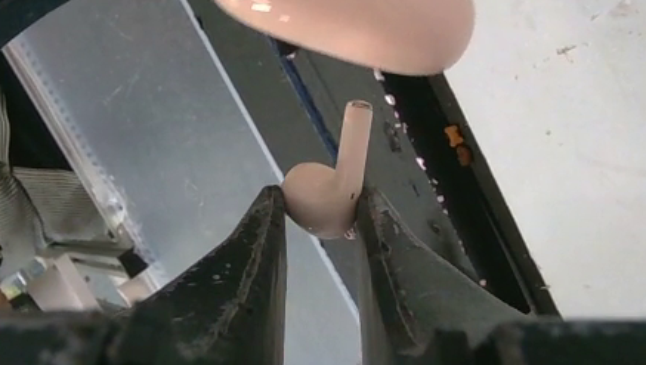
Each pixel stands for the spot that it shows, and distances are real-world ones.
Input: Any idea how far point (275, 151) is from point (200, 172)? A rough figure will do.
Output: It's about 12 cm.
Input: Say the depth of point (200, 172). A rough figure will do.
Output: 49 cm or so.
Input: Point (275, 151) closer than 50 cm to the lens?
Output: Yes.
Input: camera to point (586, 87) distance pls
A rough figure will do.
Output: I'd estimate 22 cm.
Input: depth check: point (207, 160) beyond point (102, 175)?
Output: No.
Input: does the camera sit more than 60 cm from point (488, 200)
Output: No.
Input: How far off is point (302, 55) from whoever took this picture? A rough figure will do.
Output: Around 32 cm.
